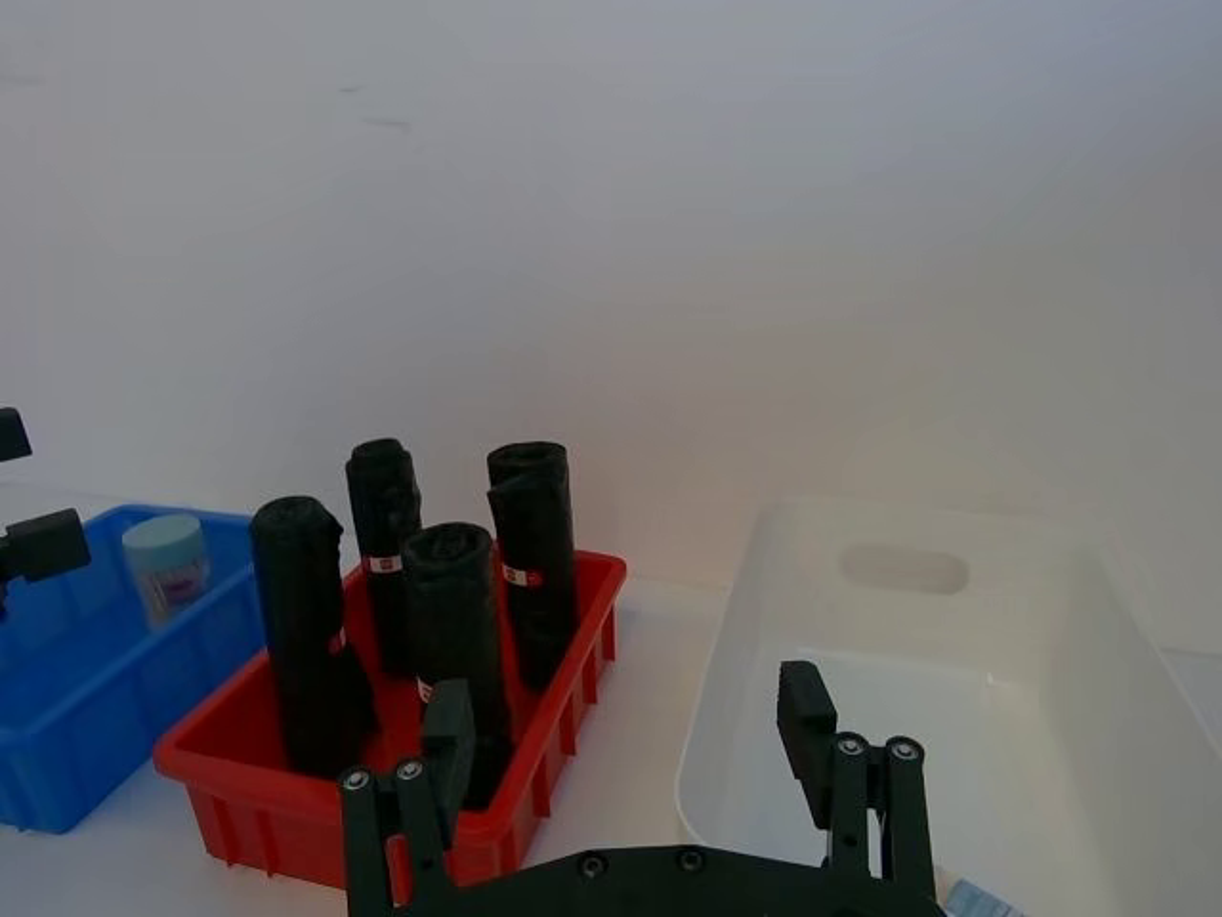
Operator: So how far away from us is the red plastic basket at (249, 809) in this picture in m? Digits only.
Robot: 0.342
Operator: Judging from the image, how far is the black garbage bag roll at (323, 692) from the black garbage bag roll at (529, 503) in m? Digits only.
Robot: 0.148
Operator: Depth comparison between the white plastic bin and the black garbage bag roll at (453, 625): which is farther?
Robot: white plastic bin
